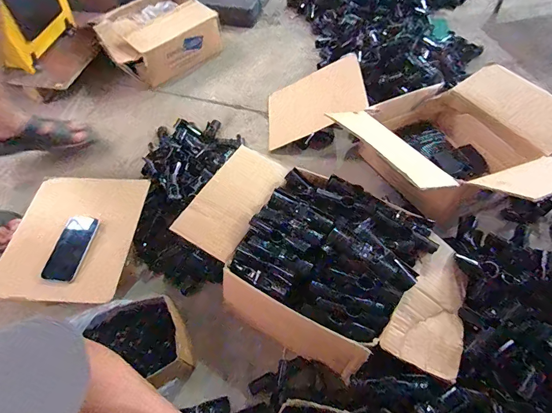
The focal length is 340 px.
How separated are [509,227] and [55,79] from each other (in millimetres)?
1437

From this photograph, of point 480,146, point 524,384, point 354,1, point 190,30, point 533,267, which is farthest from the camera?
point 354,1

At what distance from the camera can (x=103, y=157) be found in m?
1.021

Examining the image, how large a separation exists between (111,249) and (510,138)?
1.018 metres

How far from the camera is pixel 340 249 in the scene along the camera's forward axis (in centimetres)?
61.6

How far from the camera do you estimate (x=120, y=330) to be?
0.671m

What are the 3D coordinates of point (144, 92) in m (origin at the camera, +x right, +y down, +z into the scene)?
(-0.442, -0.384, 1.170)

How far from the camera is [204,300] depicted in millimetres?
757

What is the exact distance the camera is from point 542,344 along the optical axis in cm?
55.5

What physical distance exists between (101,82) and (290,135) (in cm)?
70.4

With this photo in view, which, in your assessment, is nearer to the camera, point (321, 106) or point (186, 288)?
point (186, 288)

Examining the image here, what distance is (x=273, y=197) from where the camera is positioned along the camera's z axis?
0.674 m

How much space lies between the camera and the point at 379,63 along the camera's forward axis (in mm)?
1078

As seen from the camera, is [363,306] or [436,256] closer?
[363,306]

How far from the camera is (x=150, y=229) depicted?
838 millimetres

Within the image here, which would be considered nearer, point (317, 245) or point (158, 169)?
point (317, 245)

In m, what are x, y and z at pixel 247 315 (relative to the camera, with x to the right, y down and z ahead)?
(-0.060, 0.233, 0.726)

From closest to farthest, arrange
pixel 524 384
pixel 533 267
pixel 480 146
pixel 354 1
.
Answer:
1. pixel 524 384
2. pixel 533 267
3. pixel 480 146
4. pixel 354 1

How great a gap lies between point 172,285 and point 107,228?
19.2 cm

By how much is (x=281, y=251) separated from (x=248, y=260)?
2.67 inches

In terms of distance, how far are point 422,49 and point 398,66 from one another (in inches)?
4.36

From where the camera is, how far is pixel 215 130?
1042 millimetres

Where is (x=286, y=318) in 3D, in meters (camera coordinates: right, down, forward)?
(0.022, 0.233, 0.705)
